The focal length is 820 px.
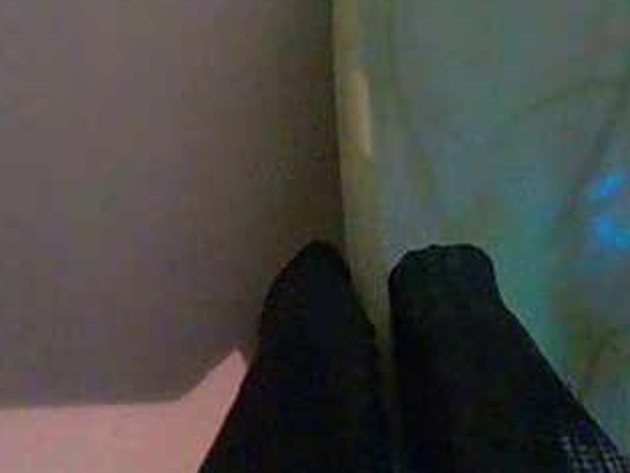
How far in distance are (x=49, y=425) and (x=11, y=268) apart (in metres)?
0.017

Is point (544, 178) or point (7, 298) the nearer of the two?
point (7, 298)

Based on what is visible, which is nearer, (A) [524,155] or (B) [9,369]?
(B) [9,369]

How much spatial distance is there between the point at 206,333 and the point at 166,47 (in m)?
0.034

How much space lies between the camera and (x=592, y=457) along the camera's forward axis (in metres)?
0.064

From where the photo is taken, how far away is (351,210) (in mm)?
100

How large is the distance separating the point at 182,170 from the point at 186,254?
0.033ft

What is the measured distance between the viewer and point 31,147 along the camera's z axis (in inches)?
3.38

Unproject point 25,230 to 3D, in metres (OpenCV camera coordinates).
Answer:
(-0.030, -0.001, 0.085)

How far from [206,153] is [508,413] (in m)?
0.049

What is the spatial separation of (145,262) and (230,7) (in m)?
0.035

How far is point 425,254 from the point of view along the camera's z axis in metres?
0.093

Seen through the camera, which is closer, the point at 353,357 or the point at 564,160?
the point at 353,357

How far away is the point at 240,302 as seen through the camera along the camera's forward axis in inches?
3.83

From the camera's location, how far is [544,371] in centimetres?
7.3

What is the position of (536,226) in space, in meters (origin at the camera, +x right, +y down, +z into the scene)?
(0.043, -0.002, 0.158)

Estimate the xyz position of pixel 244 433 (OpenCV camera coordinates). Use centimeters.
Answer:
(-0.7, 1.8, 7.6)

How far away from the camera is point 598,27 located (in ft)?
0.589

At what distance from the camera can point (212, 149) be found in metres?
0.099

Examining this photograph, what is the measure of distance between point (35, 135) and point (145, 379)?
29 mm

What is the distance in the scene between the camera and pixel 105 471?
0.089 m
